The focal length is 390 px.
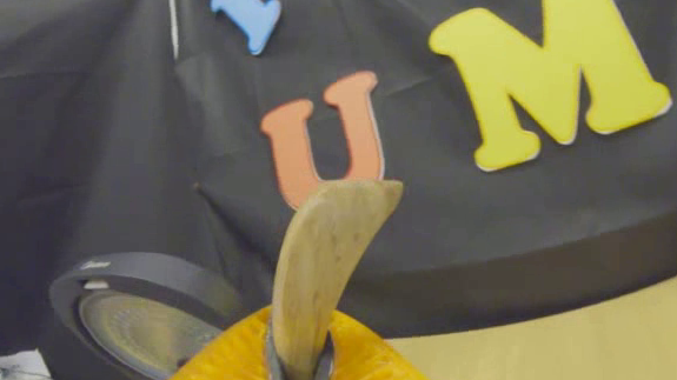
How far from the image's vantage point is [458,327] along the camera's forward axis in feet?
2.34

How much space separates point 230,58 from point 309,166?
0.44 meters

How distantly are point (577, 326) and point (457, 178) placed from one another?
384mm

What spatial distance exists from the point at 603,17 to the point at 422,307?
687mm

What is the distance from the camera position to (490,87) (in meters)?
0.60

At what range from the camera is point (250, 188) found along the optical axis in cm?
100.3

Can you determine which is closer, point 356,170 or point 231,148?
point 356,170

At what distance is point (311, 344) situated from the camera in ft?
0.33

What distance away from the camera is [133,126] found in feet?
3.23

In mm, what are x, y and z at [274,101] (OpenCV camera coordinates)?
(-151, -244, 907)

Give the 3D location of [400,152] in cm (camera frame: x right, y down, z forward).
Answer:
(11.9, -8.0, 72.3)

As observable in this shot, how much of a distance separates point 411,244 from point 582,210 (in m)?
0.33

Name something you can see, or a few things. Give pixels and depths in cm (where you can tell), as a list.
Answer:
- spoon handle [329,259]: 10.3 cm
- cooker lid [146,324]

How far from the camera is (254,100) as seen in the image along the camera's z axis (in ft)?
3.13

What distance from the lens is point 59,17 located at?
33.34 inches

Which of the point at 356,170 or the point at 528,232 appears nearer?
the point at 528,232

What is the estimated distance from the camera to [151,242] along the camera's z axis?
3.142ft

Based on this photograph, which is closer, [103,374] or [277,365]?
[277,365]
